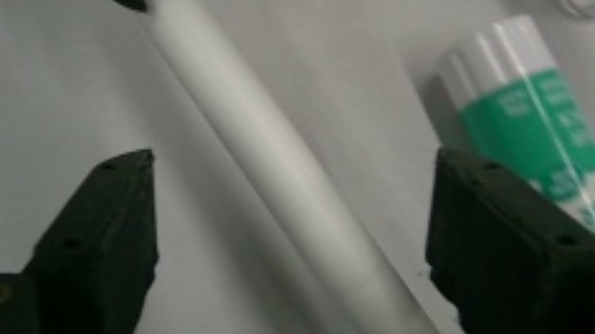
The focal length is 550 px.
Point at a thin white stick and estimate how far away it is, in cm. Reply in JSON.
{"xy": [340, 249], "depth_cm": 9.4}
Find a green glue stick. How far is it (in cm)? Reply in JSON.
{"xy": [522, 115], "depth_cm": 12.4}
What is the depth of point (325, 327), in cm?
13.0
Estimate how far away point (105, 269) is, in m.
0.07
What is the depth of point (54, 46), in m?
0.14
